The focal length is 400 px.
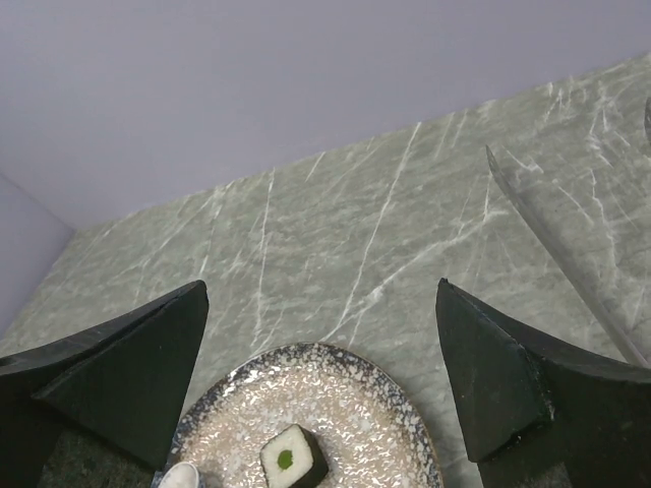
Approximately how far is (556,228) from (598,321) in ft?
0.31

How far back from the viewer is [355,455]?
0.984 ft

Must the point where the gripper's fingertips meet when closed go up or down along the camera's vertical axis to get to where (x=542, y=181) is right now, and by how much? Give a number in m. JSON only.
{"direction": "up", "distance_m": 0.078}

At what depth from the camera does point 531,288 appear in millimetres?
330

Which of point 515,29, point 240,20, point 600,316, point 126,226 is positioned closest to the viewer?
point 600,316

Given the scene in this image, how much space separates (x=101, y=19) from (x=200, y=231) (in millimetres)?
310

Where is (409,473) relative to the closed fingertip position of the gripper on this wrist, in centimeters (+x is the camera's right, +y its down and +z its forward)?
(5.8, 14.2, 12.5)

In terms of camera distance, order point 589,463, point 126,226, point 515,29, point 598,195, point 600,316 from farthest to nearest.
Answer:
point 126,226 > point 515,29 > point 598,195 > point 600,316 > point 589,463

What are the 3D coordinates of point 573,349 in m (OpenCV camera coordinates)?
(0.052, 0.023, 0.085)

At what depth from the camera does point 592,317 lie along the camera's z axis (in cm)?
29.4

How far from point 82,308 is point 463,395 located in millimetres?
699

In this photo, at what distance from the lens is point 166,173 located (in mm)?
709

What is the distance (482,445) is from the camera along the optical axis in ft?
0.33

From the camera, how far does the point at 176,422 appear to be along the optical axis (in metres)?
0.12

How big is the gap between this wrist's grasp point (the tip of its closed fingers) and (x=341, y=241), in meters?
0.32

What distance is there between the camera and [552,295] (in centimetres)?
31.8

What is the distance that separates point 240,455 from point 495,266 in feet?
0.92

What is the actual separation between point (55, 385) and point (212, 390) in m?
0.35

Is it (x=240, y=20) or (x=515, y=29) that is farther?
(x=240, y=20)

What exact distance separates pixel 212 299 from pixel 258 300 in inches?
3.14

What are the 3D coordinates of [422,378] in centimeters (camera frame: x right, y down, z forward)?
(7.2, 11.1, 32.3)

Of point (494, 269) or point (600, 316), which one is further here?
point (494, 269)

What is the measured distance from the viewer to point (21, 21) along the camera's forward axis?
0.53m

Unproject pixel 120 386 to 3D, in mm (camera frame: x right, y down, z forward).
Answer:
(-49, 33, 91)

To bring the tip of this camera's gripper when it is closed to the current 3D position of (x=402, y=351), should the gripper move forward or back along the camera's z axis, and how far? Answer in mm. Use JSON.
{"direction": "forward", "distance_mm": 198}

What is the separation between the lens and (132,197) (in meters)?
0.78

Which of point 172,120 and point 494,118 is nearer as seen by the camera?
point 494,118
